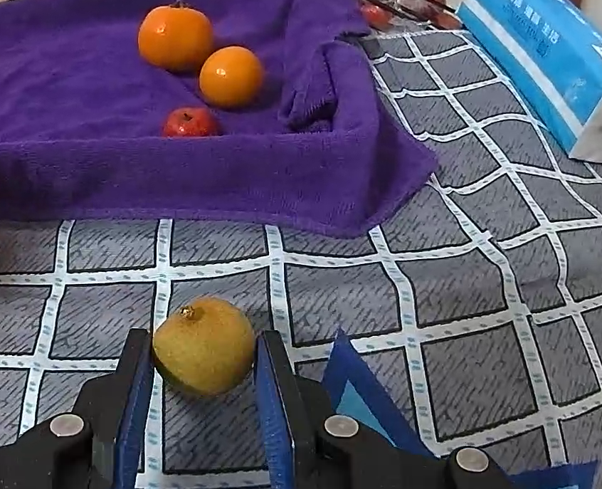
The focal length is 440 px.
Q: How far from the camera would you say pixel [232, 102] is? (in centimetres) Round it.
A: 21
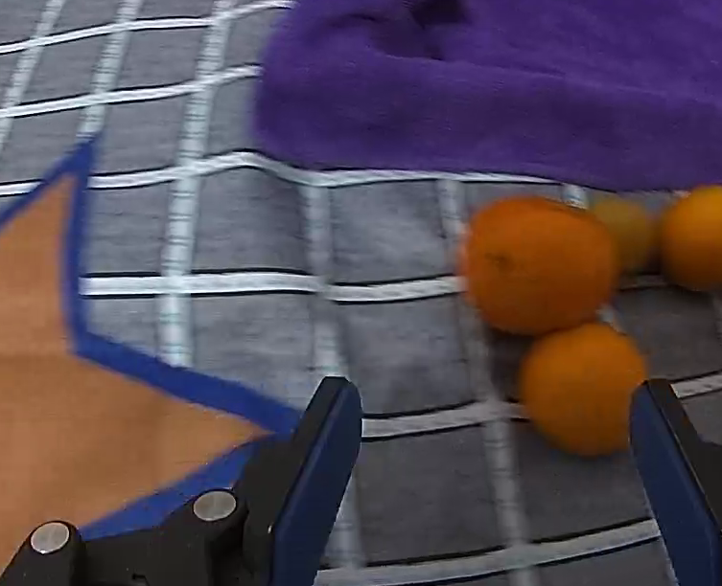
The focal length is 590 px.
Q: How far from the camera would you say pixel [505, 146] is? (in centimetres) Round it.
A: 17
